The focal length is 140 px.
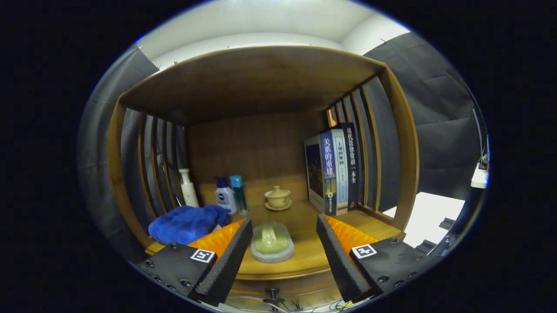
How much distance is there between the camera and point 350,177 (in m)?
0.34

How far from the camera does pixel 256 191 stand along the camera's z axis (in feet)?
1.71

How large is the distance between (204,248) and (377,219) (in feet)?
1.19

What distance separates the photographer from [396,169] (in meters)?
0.87

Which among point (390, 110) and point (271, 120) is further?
point (390, 110)

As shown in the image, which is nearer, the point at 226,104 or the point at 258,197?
the point at 226,104

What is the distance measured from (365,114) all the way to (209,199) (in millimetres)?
633

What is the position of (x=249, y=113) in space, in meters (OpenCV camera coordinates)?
(-0.116, -0.201, 0.473)

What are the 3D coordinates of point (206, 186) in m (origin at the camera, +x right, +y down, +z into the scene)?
(-0.305, 0.111, 0.503)

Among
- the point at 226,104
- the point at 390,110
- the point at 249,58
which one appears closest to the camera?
the point at 249,58

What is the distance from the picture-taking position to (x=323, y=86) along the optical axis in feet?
1.00

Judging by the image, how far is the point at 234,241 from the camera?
0.304ft

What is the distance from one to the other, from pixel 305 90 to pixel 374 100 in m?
0.96

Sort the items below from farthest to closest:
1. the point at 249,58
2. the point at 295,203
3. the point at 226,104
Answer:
the point at 295,203, the point at 226,104, the point at 249,58

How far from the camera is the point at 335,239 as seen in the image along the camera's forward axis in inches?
3.49

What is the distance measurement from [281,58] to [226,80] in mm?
125

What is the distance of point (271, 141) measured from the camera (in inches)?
20.52

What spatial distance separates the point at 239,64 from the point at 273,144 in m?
0.36

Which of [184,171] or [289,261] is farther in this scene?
[184,171]

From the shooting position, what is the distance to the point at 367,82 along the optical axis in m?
0.24

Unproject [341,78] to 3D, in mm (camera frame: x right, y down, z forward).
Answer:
(136, -222, 252)

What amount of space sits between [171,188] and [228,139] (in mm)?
293

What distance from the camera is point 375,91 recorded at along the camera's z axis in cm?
86.6
